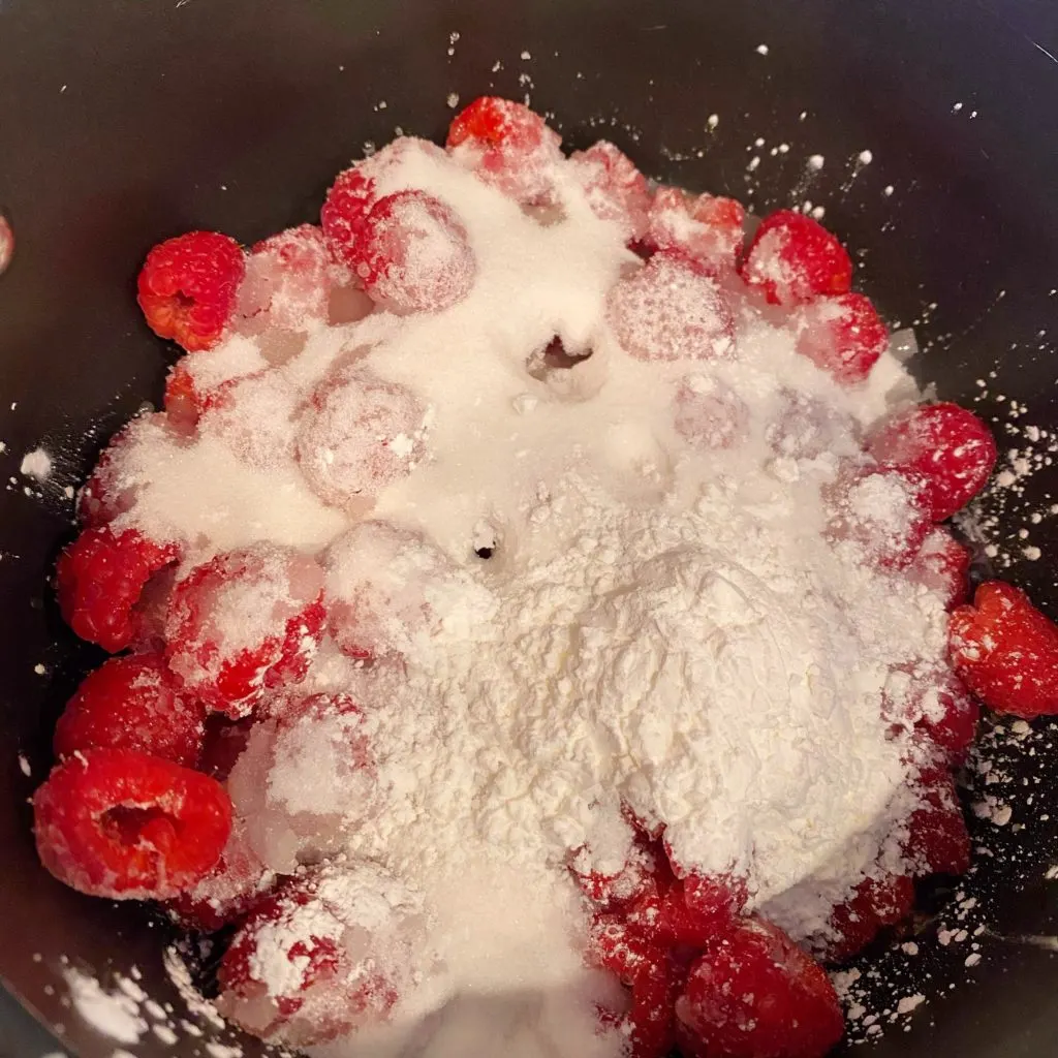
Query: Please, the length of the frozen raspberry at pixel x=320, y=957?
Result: Estimated 2.5 cm.
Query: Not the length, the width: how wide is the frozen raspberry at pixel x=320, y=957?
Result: I'd estimate 1.8 cm.
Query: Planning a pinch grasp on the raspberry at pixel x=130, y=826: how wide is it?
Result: Approximately 2.1 cm.
